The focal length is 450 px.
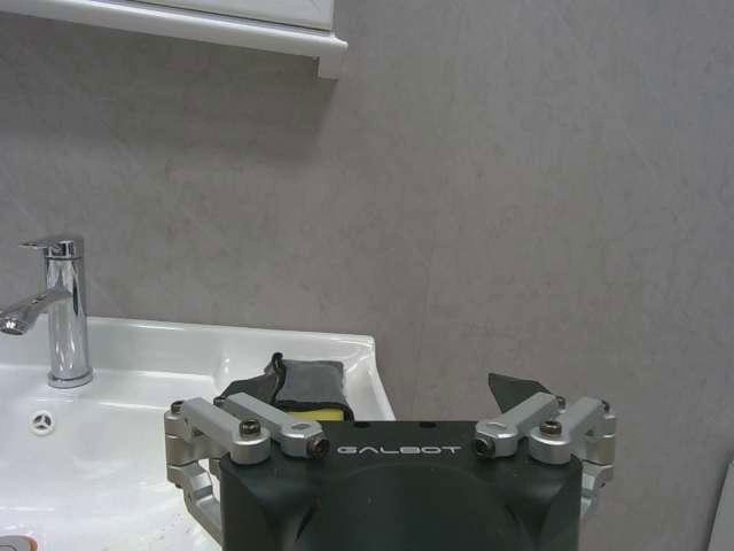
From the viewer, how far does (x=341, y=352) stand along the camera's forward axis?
0.643 meters

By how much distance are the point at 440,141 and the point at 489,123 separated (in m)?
0.077

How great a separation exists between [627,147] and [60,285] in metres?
0.815

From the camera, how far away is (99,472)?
51.8 cm

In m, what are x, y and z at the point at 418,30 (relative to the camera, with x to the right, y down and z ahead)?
(0.077, -0.344, 0.609)

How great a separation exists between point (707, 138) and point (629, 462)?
1.845ft

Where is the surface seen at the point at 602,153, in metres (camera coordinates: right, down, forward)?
(0.369, -0.193, 0.674)

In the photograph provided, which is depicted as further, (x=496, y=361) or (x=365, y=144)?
(x=496, y=361)

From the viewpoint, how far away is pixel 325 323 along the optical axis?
2.200 ft

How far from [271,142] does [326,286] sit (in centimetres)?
21.8

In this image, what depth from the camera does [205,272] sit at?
633 millimetres

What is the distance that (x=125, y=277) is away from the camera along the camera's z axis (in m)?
0.620

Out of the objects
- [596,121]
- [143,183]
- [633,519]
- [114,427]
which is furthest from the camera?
[633,519]

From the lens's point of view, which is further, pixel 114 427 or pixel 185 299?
pixel 185 299

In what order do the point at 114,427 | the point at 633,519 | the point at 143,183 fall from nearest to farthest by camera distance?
1. the point at 114,427
2. the point at 143,183
3. the point at 633,519

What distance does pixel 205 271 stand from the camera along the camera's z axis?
0.633 m

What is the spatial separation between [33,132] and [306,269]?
399 mm

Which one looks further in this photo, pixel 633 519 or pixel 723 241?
pixel 633 519

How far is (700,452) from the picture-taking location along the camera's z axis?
79.8cm

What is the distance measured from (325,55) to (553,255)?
45.0 cm

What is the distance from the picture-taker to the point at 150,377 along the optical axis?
60.8cm

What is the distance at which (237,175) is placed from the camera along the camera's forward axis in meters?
0.614

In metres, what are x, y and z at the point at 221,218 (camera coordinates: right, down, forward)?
(-0.197, -0.085, 0.622)
